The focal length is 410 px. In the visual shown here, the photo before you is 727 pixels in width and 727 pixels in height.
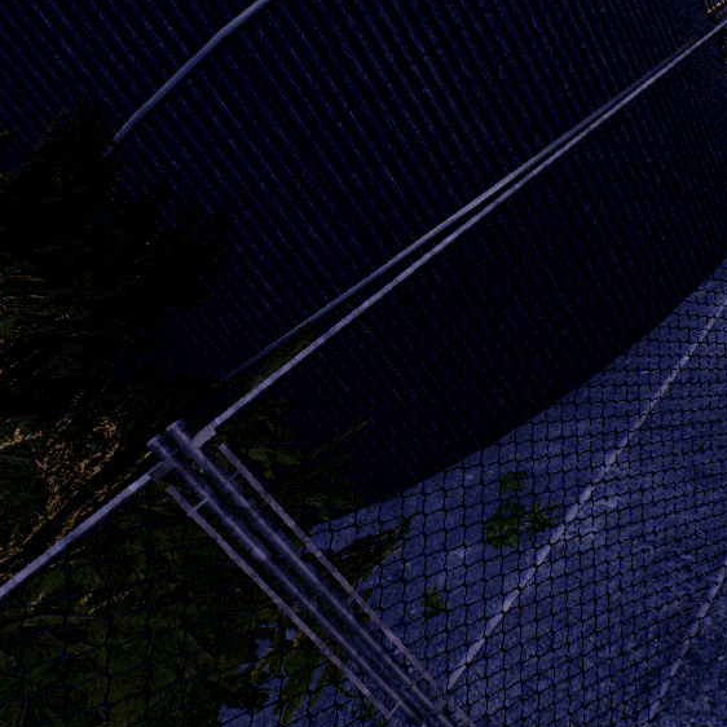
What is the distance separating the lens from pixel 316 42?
476cm

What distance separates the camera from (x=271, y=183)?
516 centimetres

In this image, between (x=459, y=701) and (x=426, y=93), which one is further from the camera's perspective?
(x=426, y=93)

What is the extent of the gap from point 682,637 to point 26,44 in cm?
854

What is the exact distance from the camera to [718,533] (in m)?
3.05

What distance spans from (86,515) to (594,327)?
6197mm

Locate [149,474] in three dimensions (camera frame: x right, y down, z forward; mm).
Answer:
(-717, 373, 1426)

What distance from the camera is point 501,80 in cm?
503

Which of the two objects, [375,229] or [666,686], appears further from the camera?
[375,229]

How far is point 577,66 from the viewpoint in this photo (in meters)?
5.24

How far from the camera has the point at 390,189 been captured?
16.8 feet

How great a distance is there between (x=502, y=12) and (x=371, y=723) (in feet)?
24.4

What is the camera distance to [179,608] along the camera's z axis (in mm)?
3098

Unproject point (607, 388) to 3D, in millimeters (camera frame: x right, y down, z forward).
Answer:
(3265, 338, 5369)

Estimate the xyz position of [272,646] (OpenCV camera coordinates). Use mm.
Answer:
(-643, 2016, 2961)

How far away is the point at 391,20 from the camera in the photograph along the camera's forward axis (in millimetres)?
4747

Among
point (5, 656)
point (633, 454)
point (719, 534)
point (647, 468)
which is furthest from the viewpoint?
point (633, 454)

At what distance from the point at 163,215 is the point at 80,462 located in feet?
13.7

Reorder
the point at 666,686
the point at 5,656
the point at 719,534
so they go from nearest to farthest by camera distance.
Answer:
the point at 666,686 < the point at 5,656 < the point at 719,534

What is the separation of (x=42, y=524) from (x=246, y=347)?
3958mm

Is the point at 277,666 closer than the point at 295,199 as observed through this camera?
Yes

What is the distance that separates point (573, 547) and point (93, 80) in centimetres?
726

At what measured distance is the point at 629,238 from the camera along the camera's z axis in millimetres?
5617
